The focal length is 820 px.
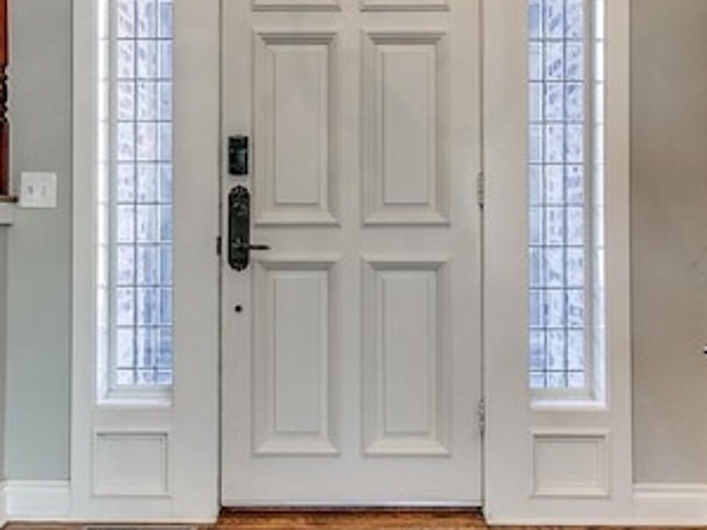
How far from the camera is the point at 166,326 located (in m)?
2.86

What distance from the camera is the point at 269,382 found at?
2.83 metres

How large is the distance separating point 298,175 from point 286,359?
2.02ft

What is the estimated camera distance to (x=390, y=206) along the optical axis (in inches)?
109

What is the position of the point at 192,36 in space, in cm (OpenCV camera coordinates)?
(-53, -76, 265)

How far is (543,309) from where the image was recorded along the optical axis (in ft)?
9.38

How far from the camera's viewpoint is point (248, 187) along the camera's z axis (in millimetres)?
2739

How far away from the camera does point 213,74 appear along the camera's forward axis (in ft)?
8.74

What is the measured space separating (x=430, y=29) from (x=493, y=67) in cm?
25

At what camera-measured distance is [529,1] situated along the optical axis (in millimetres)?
2678

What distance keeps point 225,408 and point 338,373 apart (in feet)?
1.28

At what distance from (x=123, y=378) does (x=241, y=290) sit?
514 millimetres

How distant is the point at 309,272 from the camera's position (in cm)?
279

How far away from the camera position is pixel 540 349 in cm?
287

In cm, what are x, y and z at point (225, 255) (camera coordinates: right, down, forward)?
(-43, -4, 276)

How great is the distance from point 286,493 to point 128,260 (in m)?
0.94

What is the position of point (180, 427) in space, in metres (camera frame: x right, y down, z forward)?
(-0.56, 0.52, 2.78)

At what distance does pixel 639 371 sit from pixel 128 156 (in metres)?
1.86
